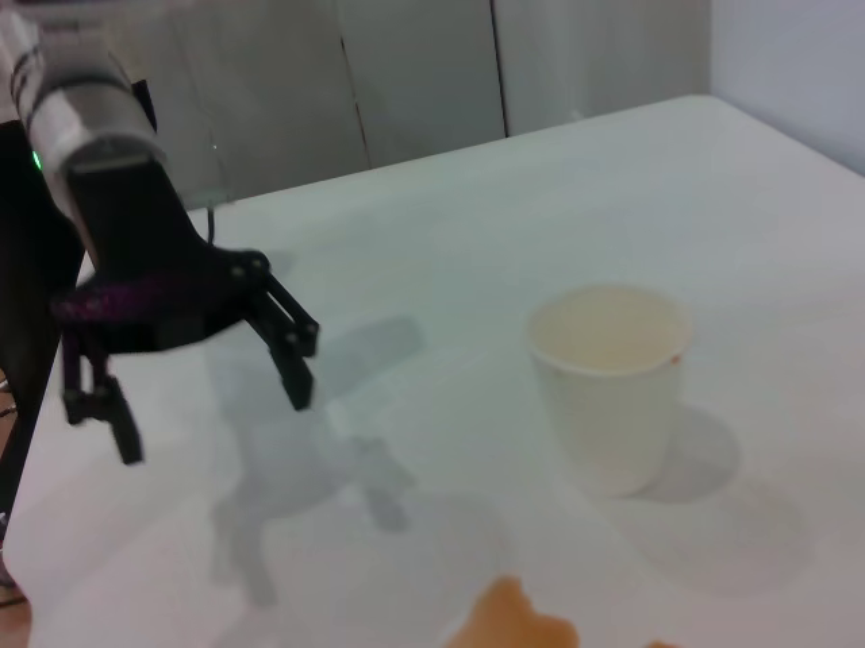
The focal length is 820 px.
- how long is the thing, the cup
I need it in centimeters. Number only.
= 10.1
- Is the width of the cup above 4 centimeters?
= yes
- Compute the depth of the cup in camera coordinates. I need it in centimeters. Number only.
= 35.5
